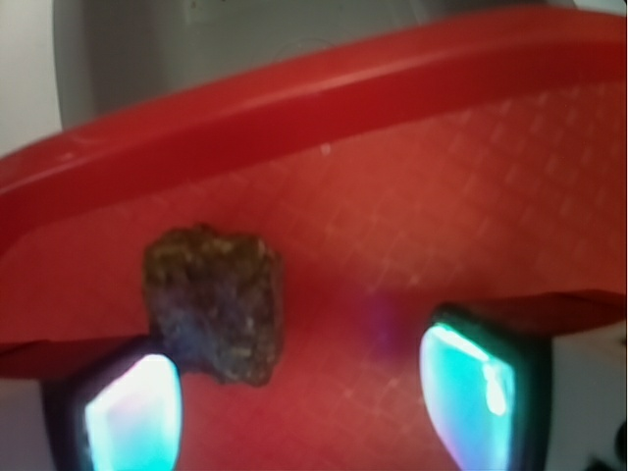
how far away is the rock at pixel (x=215, y=302) from the camera in this shot
=> 7.4 cm
How far from the camera would you say the point at (x=278, y=147) is?
=> 8.6 cm
Depth to the point at (x=351, y=435), please.
=> 8.0 cm
